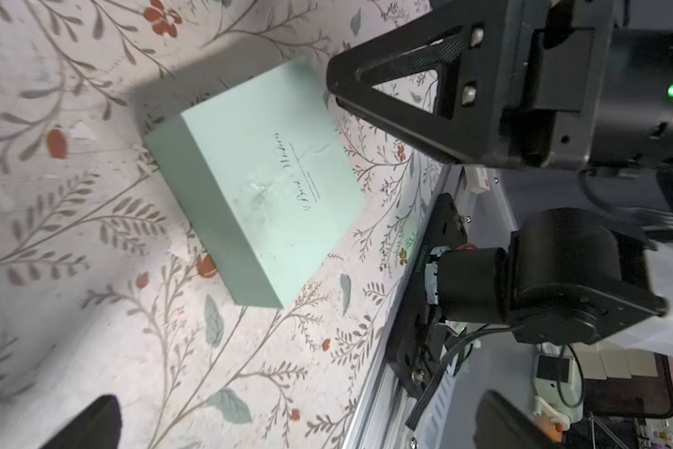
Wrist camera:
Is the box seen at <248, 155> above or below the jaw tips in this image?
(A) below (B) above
(B) above

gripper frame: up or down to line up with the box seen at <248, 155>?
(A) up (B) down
(A) up

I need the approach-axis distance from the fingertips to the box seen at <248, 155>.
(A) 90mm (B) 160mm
(A) 90mm

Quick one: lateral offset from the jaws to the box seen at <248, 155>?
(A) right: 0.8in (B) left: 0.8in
(B) left: 0.8in

